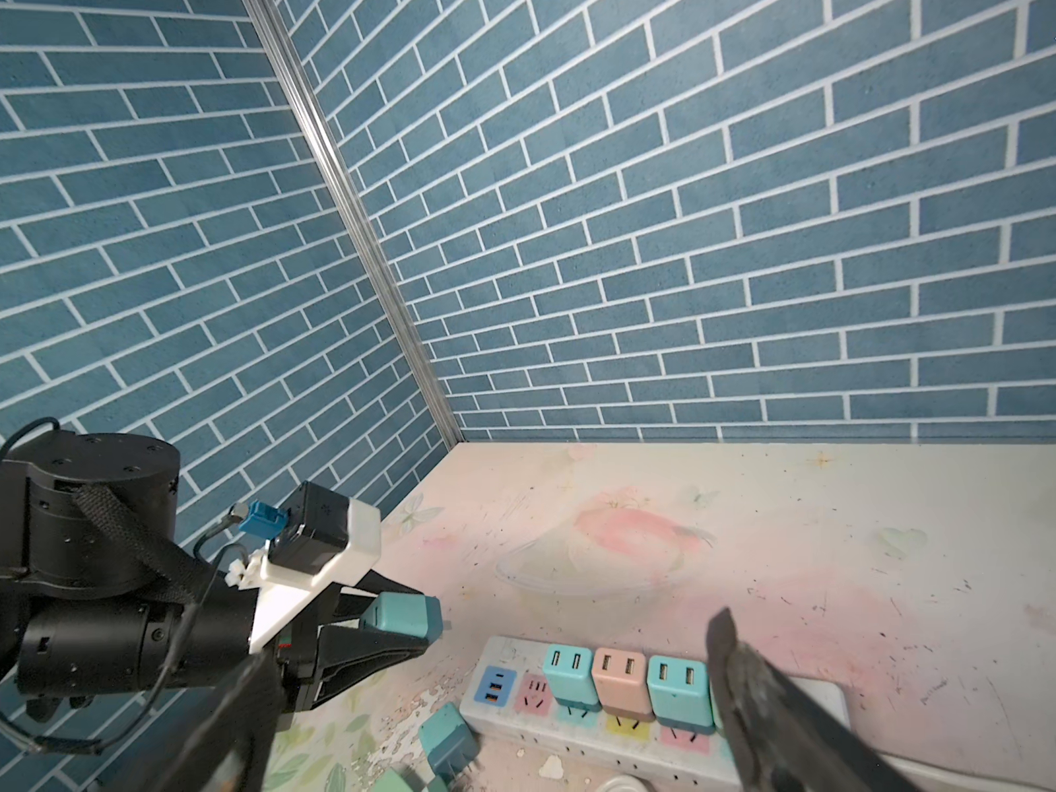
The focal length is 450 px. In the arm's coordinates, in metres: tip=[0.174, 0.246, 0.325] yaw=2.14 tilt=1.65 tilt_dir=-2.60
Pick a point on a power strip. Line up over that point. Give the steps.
Power strip: at (519, 713)
Where the gripper would land: below the image
Error right in the image: about -0.087 m
Error up in the image: about 0.204 m
Image right, in the arm's axes = (cos(yaw), sin(yaw)) = (cos(2.14), sin(2.14)) = (-0.539, 0.842)
Image up, in the arm's axes = (-sin(yaw), cos(yaw)) = (-0.842, -0.539)
Move = error right * image right + error up * image up = -0.087 * (-0.539, 0.842) + 0.204 * (-0.842, -0.539) = (-0.125, -0.183) m
New position = tip + move = (0.174, 0.246) + (-0.125, -0.183) = (0.049, 0.063) m
Distance to move = sqrt((-0.125)^2 + (-0.183)^2) = 0.222 m
Lined up already (within 0.02 m)? 0.222 >= 0.02, so no
